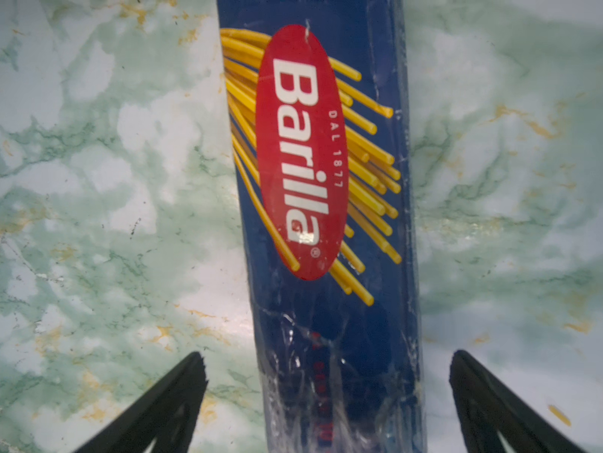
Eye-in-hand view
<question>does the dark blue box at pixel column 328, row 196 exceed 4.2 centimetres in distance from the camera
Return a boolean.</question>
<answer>true</answer>
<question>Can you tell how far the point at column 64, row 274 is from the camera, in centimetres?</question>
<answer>19.0 centimetres from the camera.</answer>
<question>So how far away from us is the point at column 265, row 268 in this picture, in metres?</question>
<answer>0.097 metres from the camera.</answer>
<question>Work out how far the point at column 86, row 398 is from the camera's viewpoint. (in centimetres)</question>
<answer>Around 19.4 centimetres.</answer>
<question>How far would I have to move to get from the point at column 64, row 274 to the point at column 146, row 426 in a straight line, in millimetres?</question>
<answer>About 169 millimetres.</answer>
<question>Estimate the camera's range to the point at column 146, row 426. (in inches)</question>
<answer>I'd estimate 2.8 inches.</answer>
